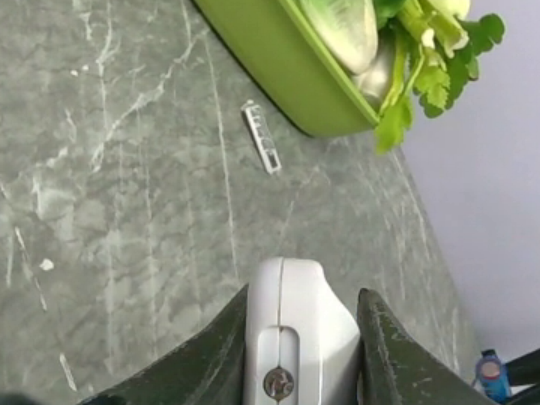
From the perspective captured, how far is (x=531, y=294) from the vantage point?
75.6cm

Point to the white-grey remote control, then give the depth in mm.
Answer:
(296,392), 97 mm

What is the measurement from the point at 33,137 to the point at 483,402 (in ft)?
0.933

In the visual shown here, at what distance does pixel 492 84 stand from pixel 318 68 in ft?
1.259

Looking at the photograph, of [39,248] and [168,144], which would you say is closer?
[39,248]

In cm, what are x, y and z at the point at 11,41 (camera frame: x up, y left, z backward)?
(8.3, 13.3, -32.5)

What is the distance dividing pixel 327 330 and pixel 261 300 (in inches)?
0.50

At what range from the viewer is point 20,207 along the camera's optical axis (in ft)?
0.954

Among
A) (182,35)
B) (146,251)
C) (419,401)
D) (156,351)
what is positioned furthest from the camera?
(182,35)

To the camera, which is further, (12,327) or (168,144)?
(168,144)

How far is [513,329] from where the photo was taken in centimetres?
77.2

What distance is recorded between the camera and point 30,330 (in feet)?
0.885

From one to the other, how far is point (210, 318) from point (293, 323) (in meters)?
0.271

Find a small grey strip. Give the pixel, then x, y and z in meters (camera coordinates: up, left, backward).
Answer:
[260,137], at (0.053, 0.007, -0.487)

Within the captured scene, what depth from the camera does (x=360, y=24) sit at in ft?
1.557

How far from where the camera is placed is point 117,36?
39.6 cm

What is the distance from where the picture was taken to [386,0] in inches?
19.96

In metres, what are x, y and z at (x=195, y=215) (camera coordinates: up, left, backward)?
(-0.009, 0.047, -0.391)

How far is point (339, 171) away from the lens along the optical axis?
23.55 inches
